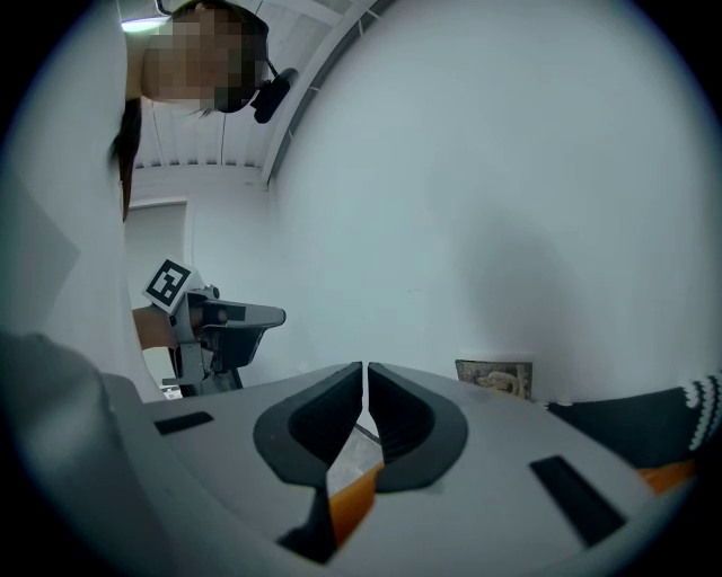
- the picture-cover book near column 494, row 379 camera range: 36.1 cm
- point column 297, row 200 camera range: 134.2 cm
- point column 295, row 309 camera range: 162.6 cm
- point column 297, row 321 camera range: 162.8 cm
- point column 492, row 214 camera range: 36.3 cm
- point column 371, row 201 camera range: 69.7 cm
